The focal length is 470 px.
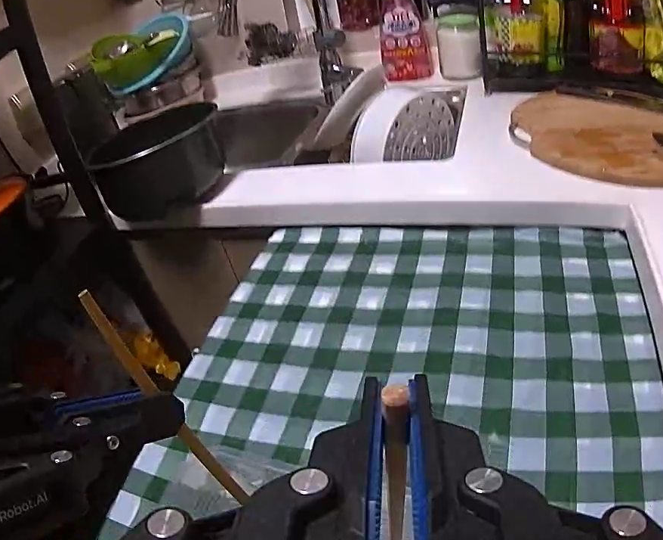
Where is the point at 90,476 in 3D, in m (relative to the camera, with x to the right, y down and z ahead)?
(-0.075, 0.061, 0.117)

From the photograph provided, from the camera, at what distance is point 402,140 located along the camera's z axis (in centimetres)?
68.1

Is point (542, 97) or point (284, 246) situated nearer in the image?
point (284, 246)

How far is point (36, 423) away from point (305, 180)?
22.12 inches

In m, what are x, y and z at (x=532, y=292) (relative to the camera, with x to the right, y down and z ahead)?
(0.215, 0.024, 0.465)

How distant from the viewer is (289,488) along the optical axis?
0.078 metres

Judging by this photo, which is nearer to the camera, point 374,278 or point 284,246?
point 374,278

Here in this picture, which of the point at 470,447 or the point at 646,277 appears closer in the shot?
the point at 470,447

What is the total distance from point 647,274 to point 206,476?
0.472 meters

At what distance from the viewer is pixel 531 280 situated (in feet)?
1.571

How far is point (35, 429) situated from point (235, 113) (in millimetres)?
1040

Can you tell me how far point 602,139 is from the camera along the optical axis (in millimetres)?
561

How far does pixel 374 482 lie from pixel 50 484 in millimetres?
91

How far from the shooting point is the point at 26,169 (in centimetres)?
91.0

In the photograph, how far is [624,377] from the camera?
0.353m

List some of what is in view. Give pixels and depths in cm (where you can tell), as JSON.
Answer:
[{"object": "black pot", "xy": [161, 155], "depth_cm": 59.4}, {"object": "cutting board", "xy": [606, 140], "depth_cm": 55.8}, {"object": "dark rack", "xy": [17, 34]}]

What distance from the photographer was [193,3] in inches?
41.09

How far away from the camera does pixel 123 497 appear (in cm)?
37.7
